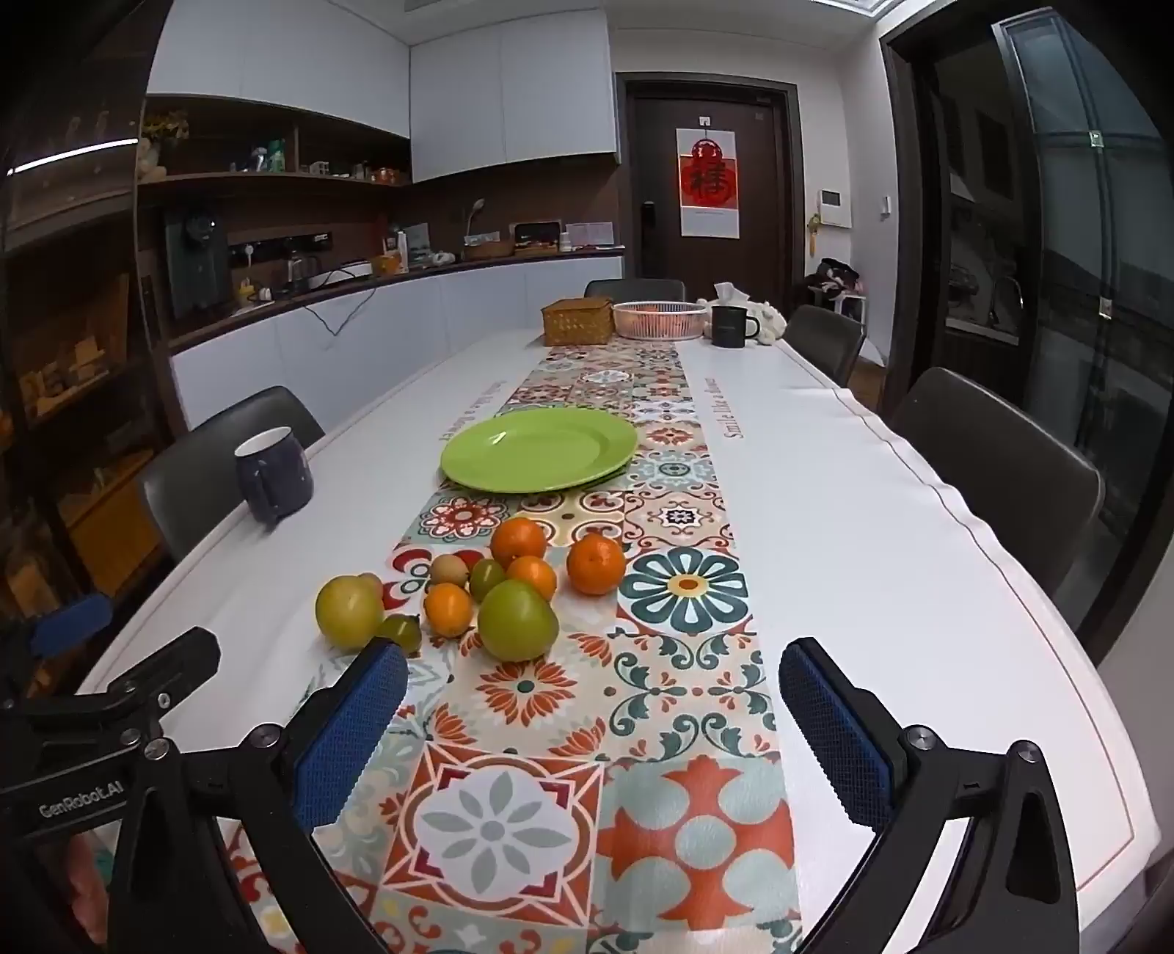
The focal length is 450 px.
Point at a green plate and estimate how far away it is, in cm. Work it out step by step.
Location: (544, 448)
Endpoints: (440, 463), (636, 436)
Size in pixels = √((636 − 440)² + (463 − 436)²) = 198 px
Real size ≈ 21.7 cm
Depth = focal length × real size / size in pixels = 450 × 21.7 / 198 = 49.3 cm
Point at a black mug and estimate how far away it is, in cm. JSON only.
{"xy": [275, 478], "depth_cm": 40.5}
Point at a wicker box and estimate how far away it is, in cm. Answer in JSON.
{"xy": [572, 319], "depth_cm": 102.4}
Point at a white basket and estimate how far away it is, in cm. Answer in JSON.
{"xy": [637, 319], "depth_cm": 105.9}
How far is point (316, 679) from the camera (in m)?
0.246
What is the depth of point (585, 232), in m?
2.020
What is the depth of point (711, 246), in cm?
217.7
